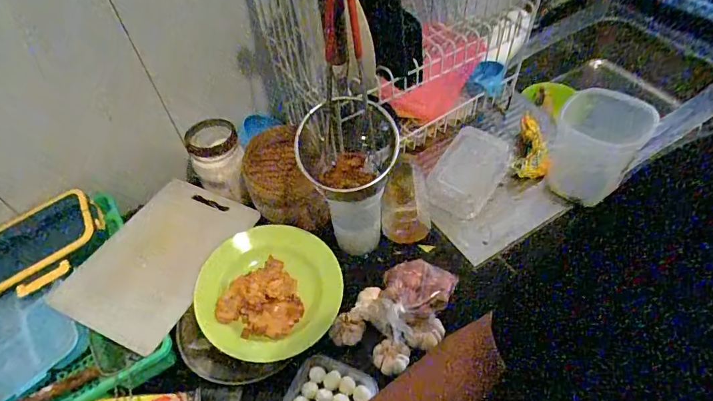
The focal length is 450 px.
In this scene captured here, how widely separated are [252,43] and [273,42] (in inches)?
1.58

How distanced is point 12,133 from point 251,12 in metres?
0.419

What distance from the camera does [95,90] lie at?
722mm

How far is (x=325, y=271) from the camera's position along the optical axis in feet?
2.322

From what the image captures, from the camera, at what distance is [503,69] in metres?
0.961

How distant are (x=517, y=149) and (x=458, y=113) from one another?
0.131 m

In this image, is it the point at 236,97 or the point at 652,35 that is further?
the point at 652,35

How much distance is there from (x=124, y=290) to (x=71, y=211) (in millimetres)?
184

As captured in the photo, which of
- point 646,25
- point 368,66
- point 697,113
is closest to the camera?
point 368,66

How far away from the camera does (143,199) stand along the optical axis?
2.770ft

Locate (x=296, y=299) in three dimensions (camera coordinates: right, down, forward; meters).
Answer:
(-0.091, 0.151, 0.675)

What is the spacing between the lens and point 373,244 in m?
0.780

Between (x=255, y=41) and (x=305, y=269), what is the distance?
1.315 ft

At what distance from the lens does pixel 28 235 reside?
74.7 cm

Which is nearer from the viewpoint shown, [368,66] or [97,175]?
[368,66]

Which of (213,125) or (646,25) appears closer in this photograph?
(213,125)

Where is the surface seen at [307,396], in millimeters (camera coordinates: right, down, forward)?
(-70, 283, 641)

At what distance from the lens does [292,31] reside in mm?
722

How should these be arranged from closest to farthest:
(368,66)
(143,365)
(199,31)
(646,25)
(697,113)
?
(143,365)
(368,66)
(199,31)
(697,113)
(646,25)

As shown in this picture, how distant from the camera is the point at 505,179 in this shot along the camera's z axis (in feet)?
2.776

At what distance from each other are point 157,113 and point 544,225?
2.345ft

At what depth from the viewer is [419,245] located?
2.594 ft

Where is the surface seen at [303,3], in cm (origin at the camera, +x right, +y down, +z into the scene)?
(-7.6, -28.0, 64.5)
